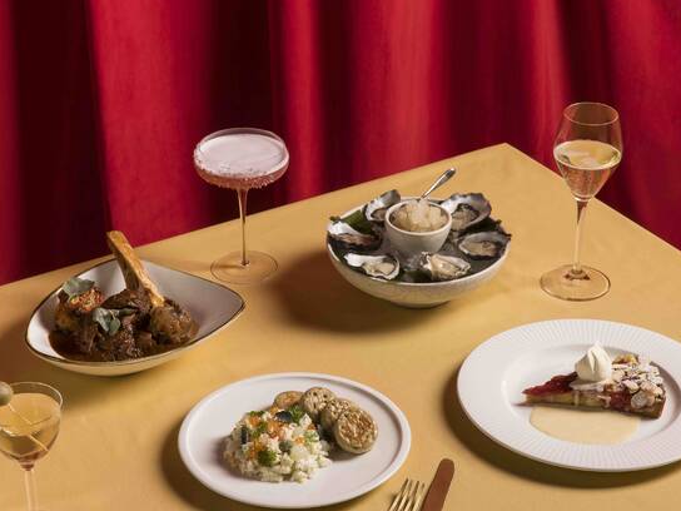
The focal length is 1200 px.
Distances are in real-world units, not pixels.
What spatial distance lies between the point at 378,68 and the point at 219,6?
369 mm

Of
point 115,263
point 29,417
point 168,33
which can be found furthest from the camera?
point 168,33

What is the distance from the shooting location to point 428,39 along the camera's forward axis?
8.62 ft

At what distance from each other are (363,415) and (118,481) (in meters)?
0.28

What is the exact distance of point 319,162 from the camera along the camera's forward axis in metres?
2.65

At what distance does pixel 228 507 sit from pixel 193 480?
0.06 m

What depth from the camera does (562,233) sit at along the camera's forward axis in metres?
1.84

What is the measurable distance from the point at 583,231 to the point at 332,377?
1.91ft

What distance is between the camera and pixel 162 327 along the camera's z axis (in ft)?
4.84

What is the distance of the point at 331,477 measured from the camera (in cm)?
129

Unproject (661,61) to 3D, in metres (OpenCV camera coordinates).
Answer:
(0.74, -0.45, 2.78)

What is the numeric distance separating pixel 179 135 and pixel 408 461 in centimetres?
130

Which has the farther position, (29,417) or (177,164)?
(177,164)

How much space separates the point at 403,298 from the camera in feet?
5.16

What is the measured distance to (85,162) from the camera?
2.48m

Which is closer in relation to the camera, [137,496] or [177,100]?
[137,496]

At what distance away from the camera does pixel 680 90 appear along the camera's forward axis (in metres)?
2.82

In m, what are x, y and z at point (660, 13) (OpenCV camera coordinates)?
(0.73, -0.55, 2.74)

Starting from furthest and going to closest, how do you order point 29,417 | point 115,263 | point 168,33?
point 168,33, point 115,263, point 29,417

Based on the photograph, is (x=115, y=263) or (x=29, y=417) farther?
(x=115, y=263)

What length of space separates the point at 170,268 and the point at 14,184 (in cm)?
92

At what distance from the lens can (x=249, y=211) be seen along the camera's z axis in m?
2.70

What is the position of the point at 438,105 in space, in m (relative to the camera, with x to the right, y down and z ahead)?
(0.22, -0.34, 2.75)
